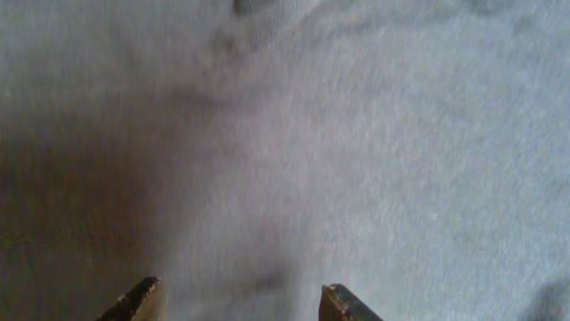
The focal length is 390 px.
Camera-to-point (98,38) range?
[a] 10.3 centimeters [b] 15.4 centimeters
a

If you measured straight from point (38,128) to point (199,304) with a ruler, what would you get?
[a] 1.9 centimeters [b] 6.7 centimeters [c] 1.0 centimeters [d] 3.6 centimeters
b

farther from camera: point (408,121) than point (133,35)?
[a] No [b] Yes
b

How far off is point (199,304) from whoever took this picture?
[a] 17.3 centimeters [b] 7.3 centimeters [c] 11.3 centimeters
c

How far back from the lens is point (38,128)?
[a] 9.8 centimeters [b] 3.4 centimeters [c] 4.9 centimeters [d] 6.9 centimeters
a

